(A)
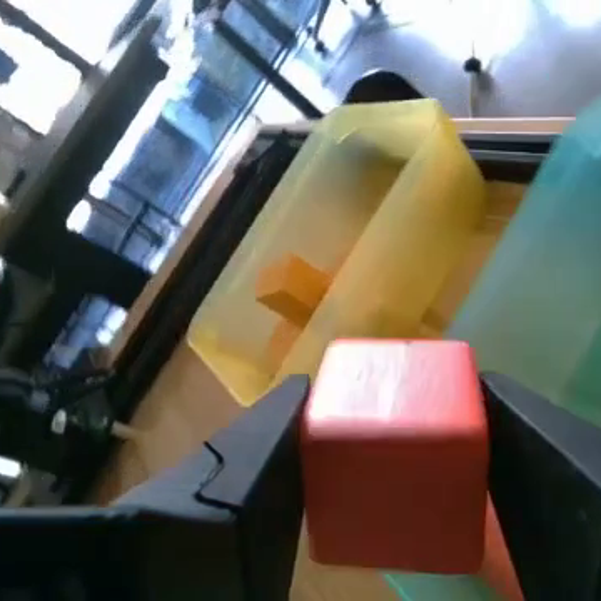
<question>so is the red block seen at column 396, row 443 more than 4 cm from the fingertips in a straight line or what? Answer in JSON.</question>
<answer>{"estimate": false}</answer>
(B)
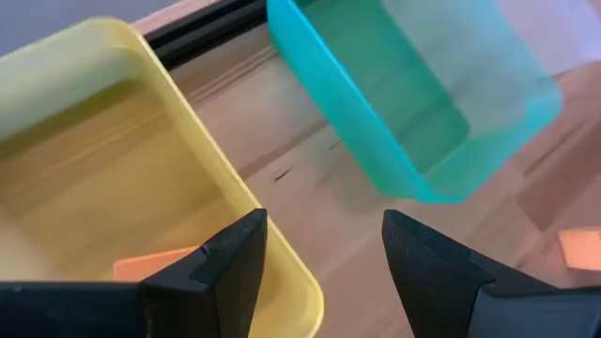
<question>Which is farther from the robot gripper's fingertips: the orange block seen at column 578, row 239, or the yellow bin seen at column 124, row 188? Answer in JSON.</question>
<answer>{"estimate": "orange block"}</answer>
